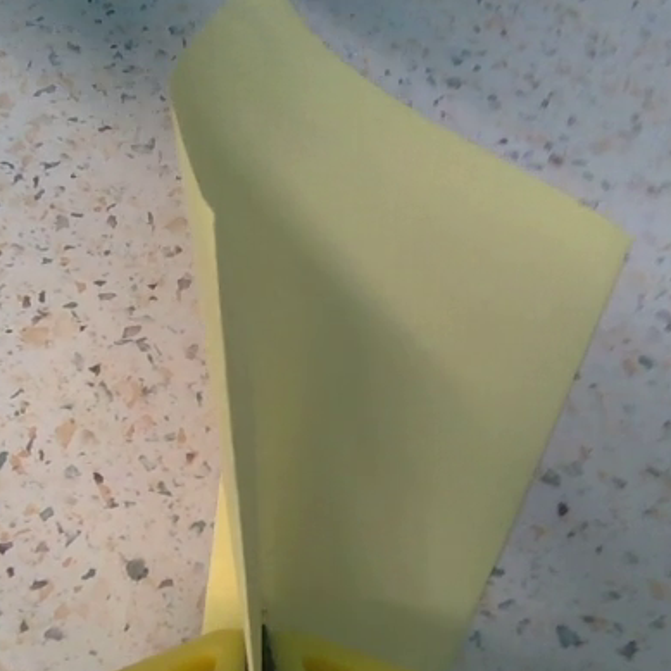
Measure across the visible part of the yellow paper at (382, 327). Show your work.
Real size ≈ 7.8 cm
Edge pixels: (209, 350), (604, 300)
Size in the image = √((604 − 209)² + (350 − 300)²) = 398 px
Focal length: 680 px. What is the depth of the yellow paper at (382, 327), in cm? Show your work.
Depth = focal length × real size ÷ size in the image = 680 × 7.8 ÷ 398 = 13.3 cm
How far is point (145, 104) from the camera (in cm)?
14.7
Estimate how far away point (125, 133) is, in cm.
14.3
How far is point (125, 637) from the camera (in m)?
0.11
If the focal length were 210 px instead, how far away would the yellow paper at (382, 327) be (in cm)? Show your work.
Depth = focal length × real size ÷ size in the image = 210 × 7.8 ÷ 398 = 4.1 cm
